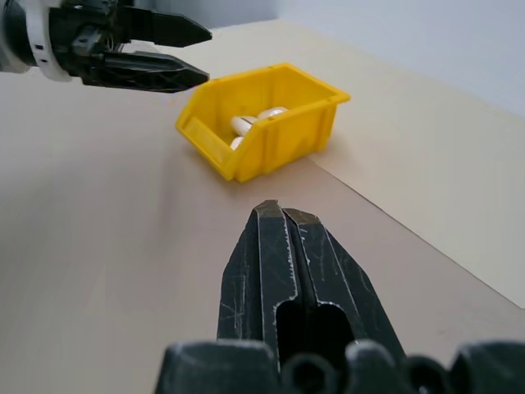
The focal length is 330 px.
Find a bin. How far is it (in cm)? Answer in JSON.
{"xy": [289, 135], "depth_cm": 34.6}
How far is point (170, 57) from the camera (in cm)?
24.6
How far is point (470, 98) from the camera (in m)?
0.586
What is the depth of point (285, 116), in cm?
31.9
